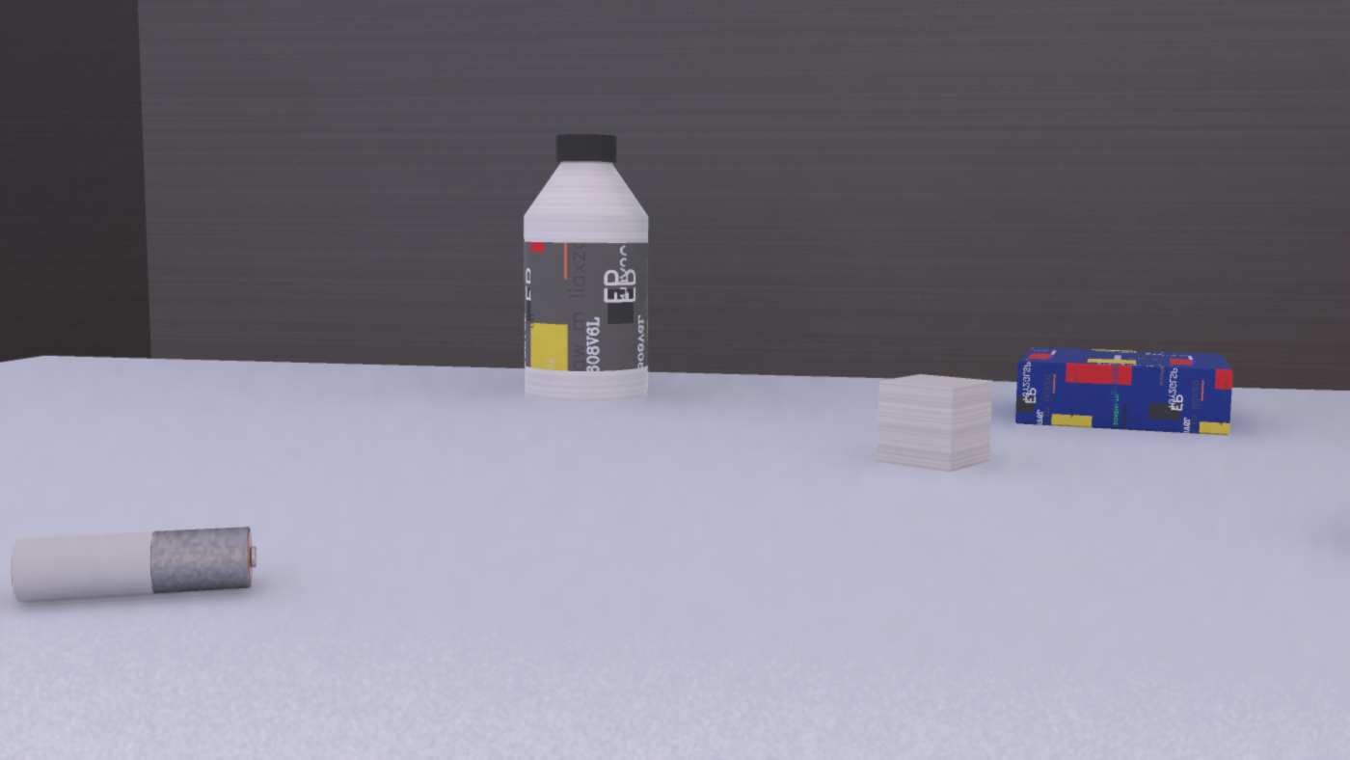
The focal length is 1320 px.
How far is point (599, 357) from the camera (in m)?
0.636
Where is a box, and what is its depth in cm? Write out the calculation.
Pixel: (1124, 390)
Endpoints: (1016, 383), (1230, 395)
Size in the image = sqrt((1230 - 1016)^2 + (395 - 383)^2) = 214 px
Physical size: about 8.7 cm
Depth = focal length * physical size / size in the image = 1320 * 8.7 / 214 = 53.7 cm
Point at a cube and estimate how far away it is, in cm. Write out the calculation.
Pixel: (934, 421)
Endpoints: (877, 421), (991, 425)
Size in the image = sqrt((991 - 877)^2 + (425 - 421)^2) = 114 px
Physical size: about 4.2 cm
Depth = focal length * physical size / size in the image = 1320 * 4.2 / 114 = 48.6 cm
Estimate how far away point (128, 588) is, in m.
0.298
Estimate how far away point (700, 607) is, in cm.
29.7
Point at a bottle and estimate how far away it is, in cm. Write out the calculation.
Pixel: (585, 280)
Endpoints: (525, 268), (647, 268)
Size in the image = 647 - 525 = 122 px
Physical size: about 6.0 cm
Depth = focal length * physical size / size in the image = 1320 * 6.0 / 122 = 64.9 cm
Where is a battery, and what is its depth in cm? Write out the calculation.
Pixel: (132, 563)
Endpoints: (132, 533), (135, 594)
Size in the image = sqrt((135 - 132)^2 + (594 - 533)^2) = 61 px
Physical size: about 1.4 cm
Depth = focal length * physical size / size in the image = 1320 * 1.4 / 61 = 30.3 cm
